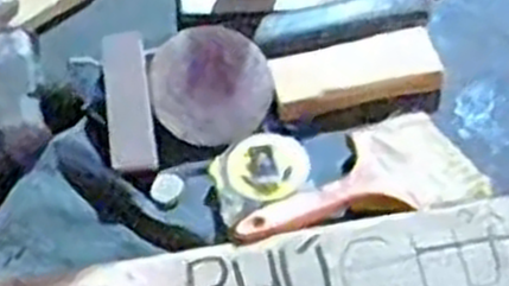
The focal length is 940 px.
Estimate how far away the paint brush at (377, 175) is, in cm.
65.6
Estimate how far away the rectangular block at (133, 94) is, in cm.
66.7
